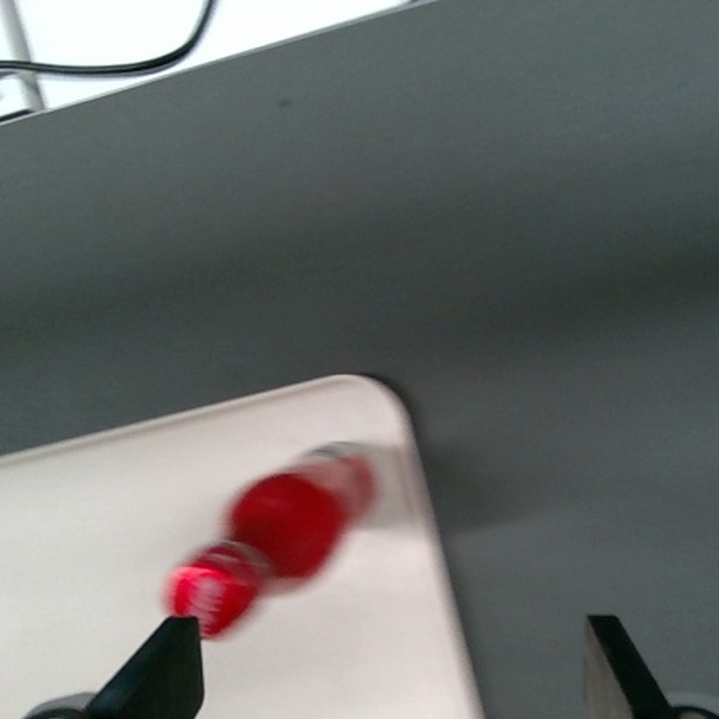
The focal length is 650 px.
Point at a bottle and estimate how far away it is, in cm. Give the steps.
Position in the image: (289, 522)
Endpoints: (235, 500), (310, 576)
Size in the image = √((310 - 235)² + (576 - 500)²) = 107 px
True size ≈ 4.1 cm
Distance = focal length × true size / size in the image = 650 × 4.1 / 107 = 24.9 cm
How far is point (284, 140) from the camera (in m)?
0.378
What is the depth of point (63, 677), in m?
0.404
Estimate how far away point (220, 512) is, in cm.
39.2
